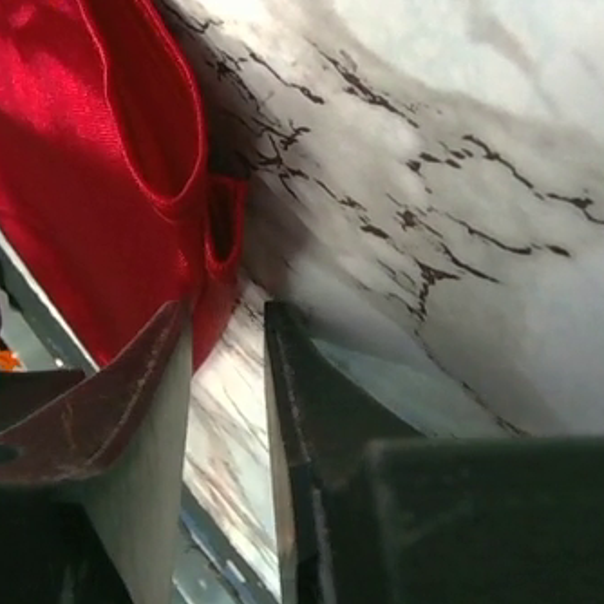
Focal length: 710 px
Query: from the fingertips, is the cloth @ (x=0, y=13) under 6 inches away
A) No
B) Yes
Result: B
